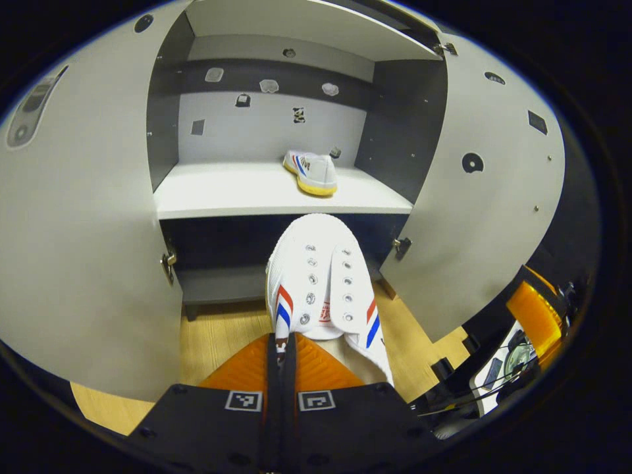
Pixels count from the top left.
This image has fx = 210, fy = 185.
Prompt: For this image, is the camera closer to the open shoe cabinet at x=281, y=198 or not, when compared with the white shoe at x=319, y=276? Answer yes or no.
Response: no

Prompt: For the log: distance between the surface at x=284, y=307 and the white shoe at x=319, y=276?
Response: Somewhere around 3.7 centimeters.

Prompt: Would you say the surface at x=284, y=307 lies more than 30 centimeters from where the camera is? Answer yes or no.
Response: no

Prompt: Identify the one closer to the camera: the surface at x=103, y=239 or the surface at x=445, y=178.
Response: The surface at x=103, y=239.

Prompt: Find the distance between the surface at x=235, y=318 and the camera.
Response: About 44.3 centimeters.

